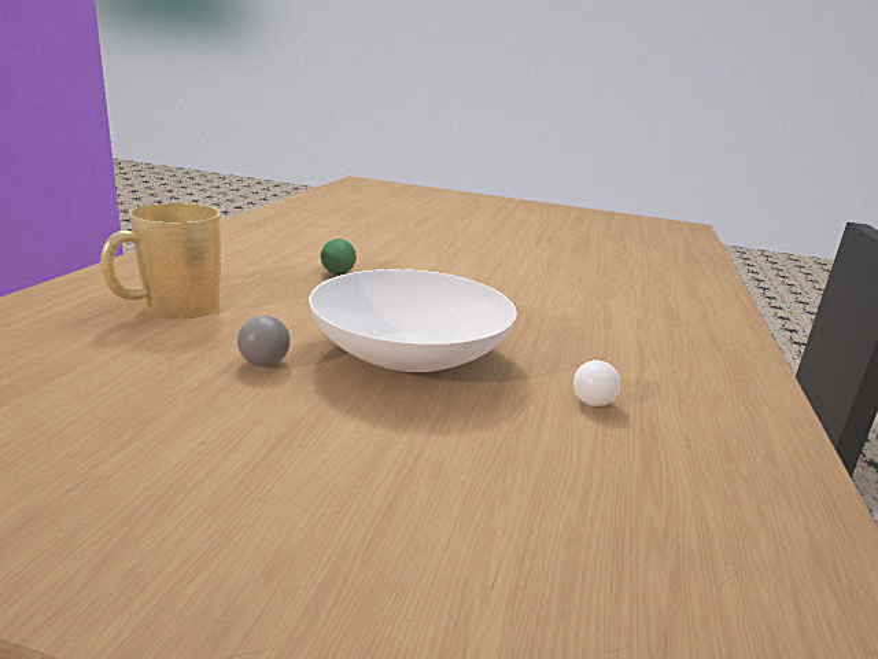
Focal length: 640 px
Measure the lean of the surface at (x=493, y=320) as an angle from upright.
42°

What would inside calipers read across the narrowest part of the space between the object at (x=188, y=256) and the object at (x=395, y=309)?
107mm

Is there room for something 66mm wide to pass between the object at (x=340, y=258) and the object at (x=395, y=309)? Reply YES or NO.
YES

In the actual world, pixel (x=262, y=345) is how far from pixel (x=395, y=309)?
145mm

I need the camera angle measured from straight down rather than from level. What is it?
67°

